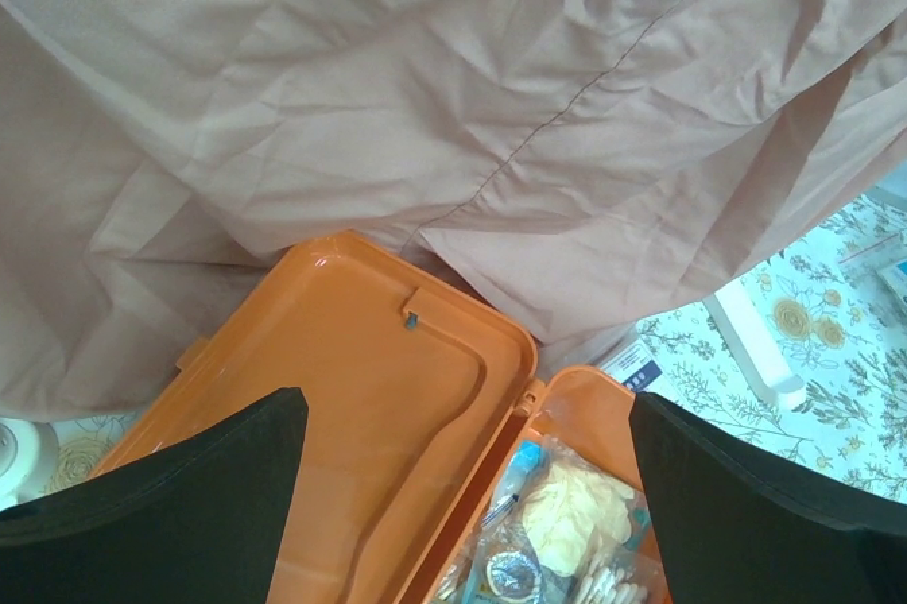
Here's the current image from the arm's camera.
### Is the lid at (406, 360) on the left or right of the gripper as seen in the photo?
Left

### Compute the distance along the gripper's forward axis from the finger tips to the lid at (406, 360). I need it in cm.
11.8 cm

